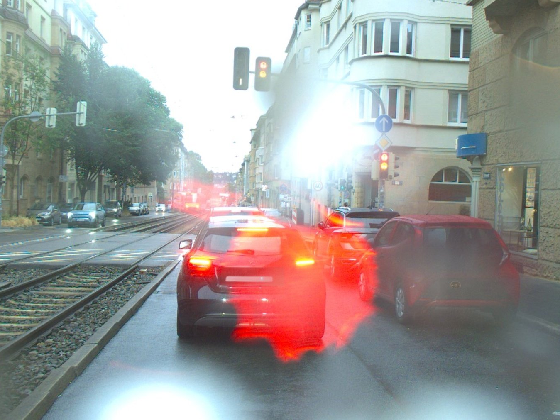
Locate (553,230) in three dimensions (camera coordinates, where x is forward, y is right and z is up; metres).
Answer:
(14.59, 5.83, -0.42)

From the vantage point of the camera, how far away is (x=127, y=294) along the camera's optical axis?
11.6 meters

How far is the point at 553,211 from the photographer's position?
14.6 metres

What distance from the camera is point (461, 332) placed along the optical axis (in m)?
9.11

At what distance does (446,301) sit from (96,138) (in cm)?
4839

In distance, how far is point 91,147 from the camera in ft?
179

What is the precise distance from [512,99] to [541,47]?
1454 mm

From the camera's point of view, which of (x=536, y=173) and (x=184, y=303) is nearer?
(x=184, y=303)

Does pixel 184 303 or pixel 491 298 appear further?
pixel 491 298

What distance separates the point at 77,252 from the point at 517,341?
48.3 ft

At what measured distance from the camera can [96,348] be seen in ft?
23.2

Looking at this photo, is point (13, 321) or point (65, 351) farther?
point (13, 321)

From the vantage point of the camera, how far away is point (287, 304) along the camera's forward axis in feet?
24.8

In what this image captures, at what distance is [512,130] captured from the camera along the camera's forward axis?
55.1 feet

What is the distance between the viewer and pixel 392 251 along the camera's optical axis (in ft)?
32.9

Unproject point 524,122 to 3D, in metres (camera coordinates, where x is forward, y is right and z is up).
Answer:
(16.12, 5.77, 1.97)

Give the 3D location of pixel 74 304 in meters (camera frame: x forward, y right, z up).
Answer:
(11.01, -3.41, -1.50)

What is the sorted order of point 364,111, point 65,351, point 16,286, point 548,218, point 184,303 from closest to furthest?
point 65,351, point 184,303, point 16,286, point 548,218, point 364,111

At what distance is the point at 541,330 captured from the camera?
9.01 meters

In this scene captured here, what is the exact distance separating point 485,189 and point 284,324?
12419 mm

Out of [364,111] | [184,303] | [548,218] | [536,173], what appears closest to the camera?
[184,303]

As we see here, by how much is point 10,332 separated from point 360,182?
92.6 feet

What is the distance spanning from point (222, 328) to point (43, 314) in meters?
3.91
